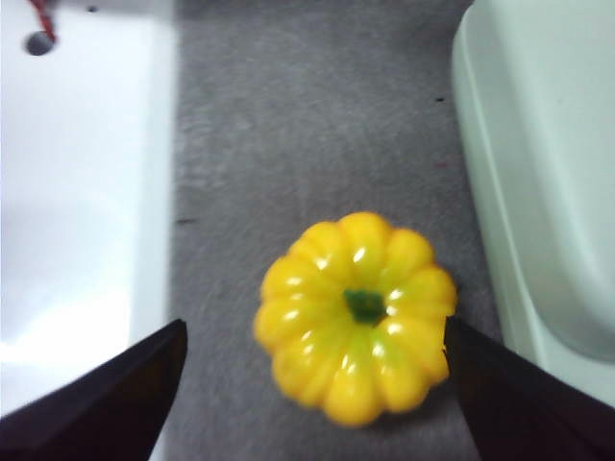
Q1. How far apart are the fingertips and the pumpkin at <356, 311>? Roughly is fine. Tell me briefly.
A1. Right now, the pumpkin at <356, 311> is 4 cm from the gripper tips.

